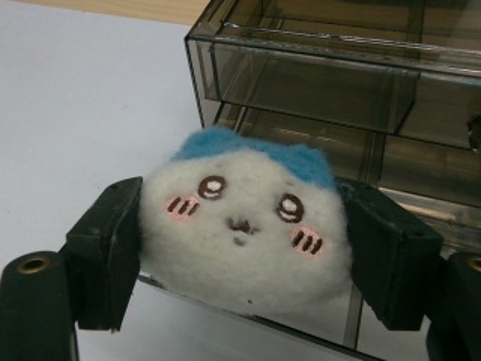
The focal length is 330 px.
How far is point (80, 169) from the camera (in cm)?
22.7
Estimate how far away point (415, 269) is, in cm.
6.5
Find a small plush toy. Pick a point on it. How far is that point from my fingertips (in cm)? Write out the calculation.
Where the fingertips would meet: at (235, 199), depth ≈ 11.2 cm
Small plush toy: at (247, 248), depth ≈ 7.0 cm
Forward = object depth - fingertip depth = 7.0 - 11.2 = -4.2 cm
Right of the fingertips ≈ -0.1 cm
Down from the fingertips ≈ 0.8 cm
Straight-line distance = √(forward² + right² + down²) = √((-4.2)² + (-0.1)² + 0.8²) = 4.3 cm
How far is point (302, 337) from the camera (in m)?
0.104
